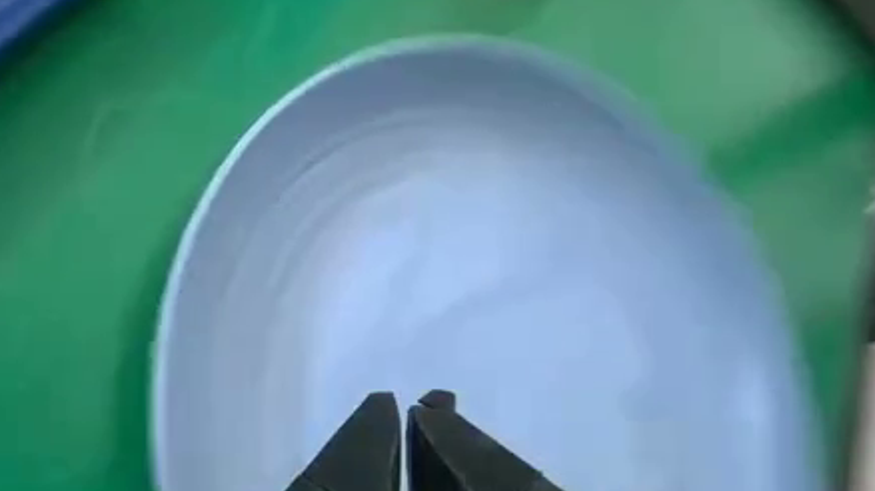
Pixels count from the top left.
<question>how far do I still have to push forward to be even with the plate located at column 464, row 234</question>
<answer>approx. 137 millimetres</answer>
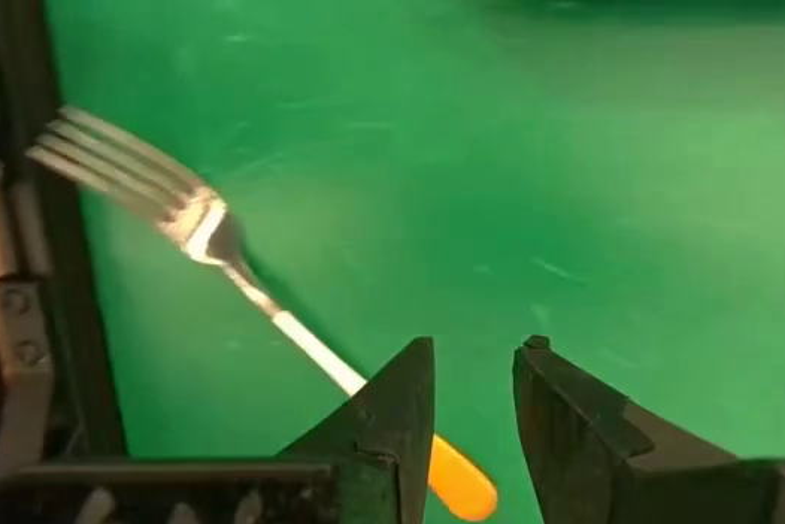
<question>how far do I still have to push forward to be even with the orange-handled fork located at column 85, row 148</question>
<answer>approx. 134 millimetres</answer>
